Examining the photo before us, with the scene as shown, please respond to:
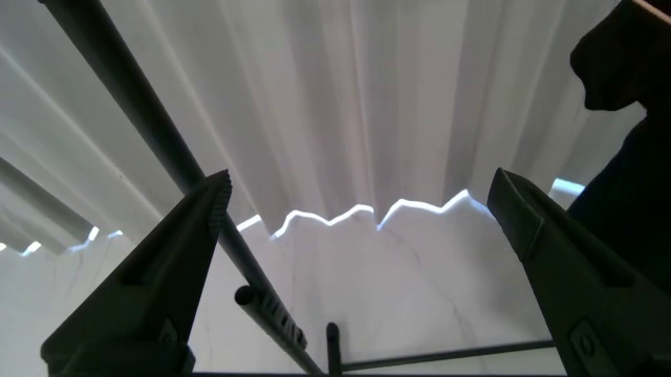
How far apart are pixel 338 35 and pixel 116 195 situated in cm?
90.2

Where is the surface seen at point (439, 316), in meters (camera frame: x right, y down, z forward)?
(0.328, 0.386, 1.030)

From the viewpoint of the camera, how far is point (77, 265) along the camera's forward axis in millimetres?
1274

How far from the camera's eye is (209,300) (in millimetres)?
1142

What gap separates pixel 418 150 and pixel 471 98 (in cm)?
21.8

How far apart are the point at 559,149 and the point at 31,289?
187.3 centimetres

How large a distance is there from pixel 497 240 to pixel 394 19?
2.644 feet

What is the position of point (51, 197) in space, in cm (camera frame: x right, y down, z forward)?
(-99.2, 2.7, 119.5)

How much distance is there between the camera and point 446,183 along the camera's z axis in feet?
3.870

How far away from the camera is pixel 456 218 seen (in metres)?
1.216

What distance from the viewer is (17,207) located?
115.6 cm

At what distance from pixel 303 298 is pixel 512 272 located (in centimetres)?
67.5

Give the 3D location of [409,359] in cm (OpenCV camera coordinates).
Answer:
(22.2, 48.7, 96.8)

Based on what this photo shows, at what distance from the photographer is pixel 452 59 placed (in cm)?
81.1

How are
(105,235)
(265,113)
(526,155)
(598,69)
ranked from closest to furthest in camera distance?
(598,69)
(265,113)
(526,155)
(105,235)

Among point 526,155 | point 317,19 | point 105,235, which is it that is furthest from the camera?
point 105,235

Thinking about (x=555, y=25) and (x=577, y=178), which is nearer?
(x=555, y=25)

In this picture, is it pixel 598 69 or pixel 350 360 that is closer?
pixel 598 69

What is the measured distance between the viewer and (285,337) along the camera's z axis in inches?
19.80

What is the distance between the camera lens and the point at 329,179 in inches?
44.58

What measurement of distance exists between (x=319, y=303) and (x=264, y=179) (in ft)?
1.434

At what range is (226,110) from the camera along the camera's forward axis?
87.9 cm
